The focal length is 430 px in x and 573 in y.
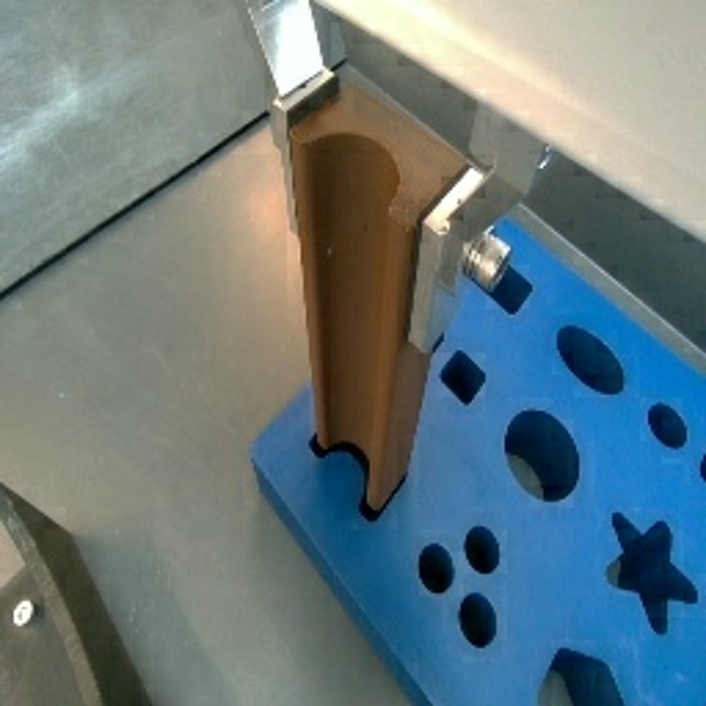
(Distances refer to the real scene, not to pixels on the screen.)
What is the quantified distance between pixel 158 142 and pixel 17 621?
0.303m

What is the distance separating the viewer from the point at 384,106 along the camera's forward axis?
124mm

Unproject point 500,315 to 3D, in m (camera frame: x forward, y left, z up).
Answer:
(0.287, -0.104, 0.019)

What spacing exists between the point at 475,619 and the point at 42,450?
289 millimetres

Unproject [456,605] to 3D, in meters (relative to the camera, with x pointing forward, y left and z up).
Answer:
(0.212, -0.055, -0.094)

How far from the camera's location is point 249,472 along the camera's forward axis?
29.0 centimetres

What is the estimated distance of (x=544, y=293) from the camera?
0.972 ft

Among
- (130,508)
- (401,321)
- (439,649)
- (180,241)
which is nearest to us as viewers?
(401,321)

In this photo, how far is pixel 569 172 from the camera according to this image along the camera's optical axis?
367 mm

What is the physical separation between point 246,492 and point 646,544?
241 millimetres

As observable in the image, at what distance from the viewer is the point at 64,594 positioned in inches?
8.18

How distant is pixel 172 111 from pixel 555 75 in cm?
40.8

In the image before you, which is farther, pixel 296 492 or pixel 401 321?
pixel 296 492

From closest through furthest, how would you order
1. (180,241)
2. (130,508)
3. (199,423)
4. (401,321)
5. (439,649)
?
(401,321) → (439,649) → (130,508) → (199,423) → (180,241)

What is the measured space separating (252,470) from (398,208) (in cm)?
21.9

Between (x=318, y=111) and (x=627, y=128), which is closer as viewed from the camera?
(x=627, y=128)

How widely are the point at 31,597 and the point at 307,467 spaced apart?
0.578ft

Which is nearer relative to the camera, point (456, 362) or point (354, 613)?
point (354, 613)

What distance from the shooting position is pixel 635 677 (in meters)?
0.201

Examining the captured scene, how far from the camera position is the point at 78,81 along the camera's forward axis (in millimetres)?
365

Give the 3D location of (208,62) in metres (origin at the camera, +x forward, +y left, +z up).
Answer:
(0.416, 0.133, 0.213)

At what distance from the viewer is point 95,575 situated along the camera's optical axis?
0.854 ft

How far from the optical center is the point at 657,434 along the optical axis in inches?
10.79
